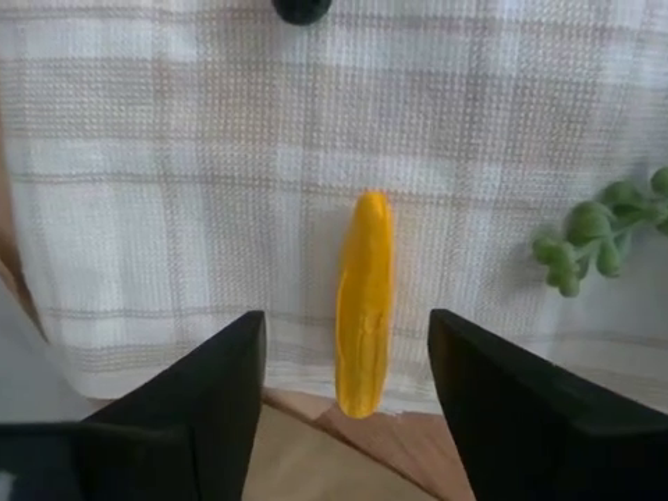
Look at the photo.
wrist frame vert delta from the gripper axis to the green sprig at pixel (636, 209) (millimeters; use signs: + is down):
-26
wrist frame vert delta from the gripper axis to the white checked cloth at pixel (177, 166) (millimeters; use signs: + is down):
-36
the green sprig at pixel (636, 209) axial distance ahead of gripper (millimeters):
13
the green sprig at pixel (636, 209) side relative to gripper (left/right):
right
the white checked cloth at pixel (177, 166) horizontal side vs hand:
left
